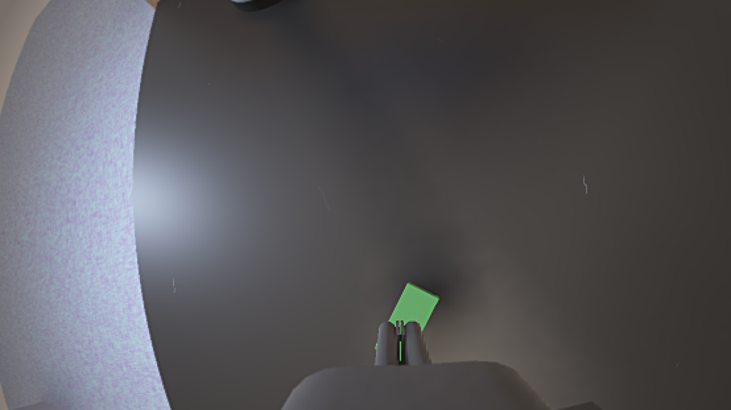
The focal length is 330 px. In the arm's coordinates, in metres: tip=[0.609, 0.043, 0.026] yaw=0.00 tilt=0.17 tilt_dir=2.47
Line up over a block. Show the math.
Block: pixel (413, 306)
Going straight down, the gripper lands at: (409, 321)
Offset right in the image ≈ 0.003 m
Offset up in the image ≈ 0.010 m
Image right, in the arm's axes = (cos(yaw), sin(yaw)) = (cos(0.00), sin(0.00)) = (1.000, 0.000)
Image up, in the arm's axes = (-sin(yaw), cos(yaw)) = (0.000, 1.000)
Move = offset right × image right + offset up × image up = 0.003 × (1.000, 0.000) + 0.010 × (0.000, 1.000) = (0.003, 0.010) m
Goal = tip + move = (0.609, 0.043) + (0.003, 0.010) = (0.612, 0.053) m
Length of the move = √(0.003² + 0.010²) = 0.010 m
Lined up already (within 0.02 m)? 0.010 < 0.02, so yes
